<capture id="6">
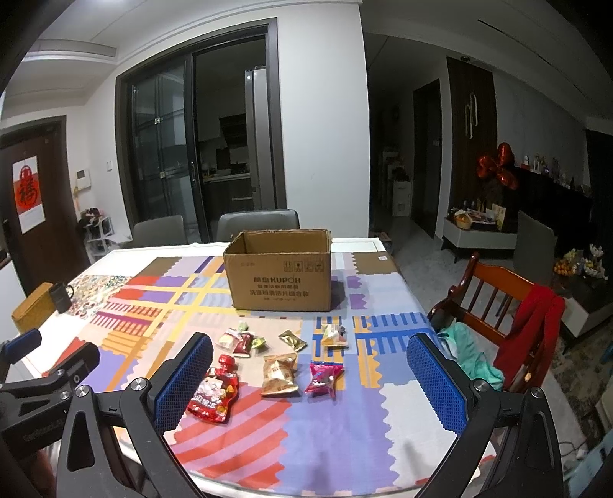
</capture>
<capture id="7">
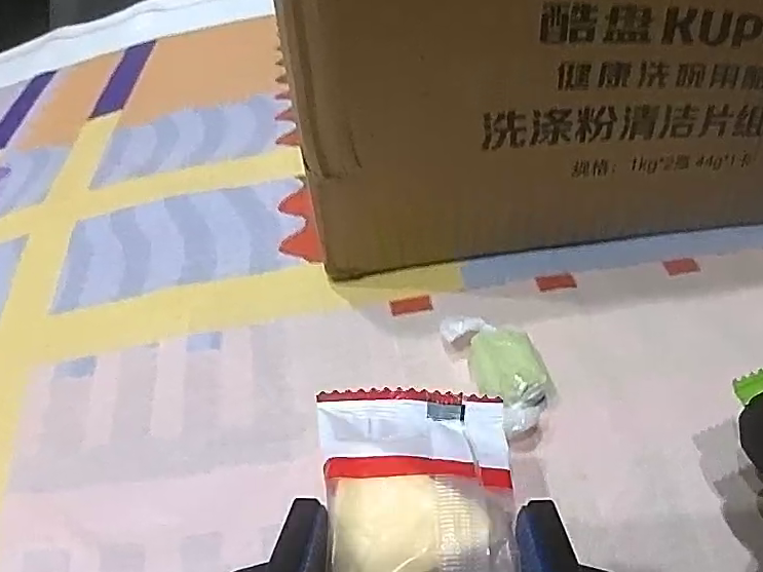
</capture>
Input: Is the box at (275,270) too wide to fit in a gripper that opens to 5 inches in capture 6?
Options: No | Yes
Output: Yes
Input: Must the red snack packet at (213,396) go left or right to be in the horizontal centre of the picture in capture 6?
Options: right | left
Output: right
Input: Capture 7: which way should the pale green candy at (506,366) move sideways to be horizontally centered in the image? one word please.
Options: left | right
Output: left
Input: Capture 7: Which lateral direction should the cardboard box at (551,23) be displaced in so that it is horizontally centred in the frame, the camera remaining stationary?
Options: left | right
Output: left
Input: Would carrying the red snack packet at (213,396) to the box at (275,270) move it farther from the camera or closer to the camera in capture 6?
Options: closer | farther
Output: farther
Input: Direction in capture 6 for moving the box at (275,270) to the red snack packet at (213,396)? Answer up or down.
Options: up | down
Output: down
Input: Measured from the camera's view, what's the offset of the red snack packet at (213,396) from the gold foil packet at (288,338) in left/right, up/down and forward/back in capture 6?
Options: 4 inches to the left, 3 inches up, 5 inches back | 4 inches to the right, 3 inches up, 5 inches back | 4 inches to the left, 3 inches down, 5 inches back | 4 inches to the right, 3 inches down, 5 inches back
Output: 4 inches to the left, 3 inches down, 5 inches back
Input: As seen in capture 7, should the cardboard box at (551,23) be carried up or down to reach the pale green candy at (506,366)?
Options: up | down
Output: down
